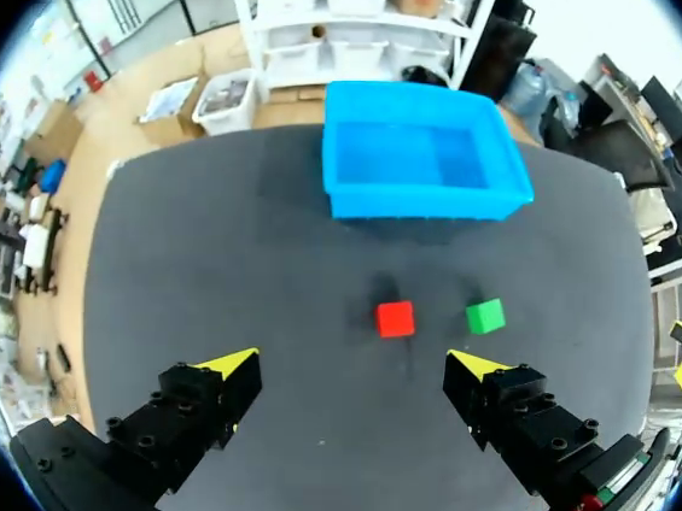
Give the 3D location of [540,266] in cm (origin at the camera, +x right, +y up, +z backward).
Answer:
(26.9, -1.4, -26.9)

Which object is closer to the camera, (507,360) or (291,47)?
(507,360)

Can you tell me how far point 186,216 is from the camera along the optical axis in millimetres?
281

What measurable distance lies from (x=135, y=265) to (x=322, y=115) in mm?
1285

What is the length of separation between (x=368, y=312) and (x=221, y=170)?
26.0cm

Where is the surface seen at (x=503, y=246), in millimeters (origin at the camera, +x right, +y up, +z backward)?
(206, 12, -276)

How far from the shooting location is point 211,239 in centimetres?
27.3

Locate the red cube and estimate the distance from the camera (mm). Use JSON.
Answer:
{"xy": [396, 317], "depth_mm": 226}

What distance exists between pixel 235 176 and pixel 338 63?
3.967 ft

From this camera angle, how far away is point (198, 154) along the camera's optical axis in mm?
309

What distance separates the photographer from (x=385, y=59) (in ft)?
3.556

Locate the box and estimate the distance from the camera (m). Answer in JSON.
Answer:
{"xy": [420, 189], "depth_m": 0.217}

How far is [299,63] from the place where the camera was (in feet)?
3.474

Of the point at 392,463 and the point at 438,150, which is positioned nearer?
the point at 392,463

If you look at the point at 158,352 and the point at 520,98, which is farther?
the point at 520,98

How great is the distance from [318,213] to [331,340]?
5.46 inches

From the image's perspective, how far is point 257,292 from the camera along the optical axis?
0.257m

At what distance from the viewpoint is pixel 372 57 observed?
1.032m

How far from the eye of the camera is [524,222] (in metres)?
0.287
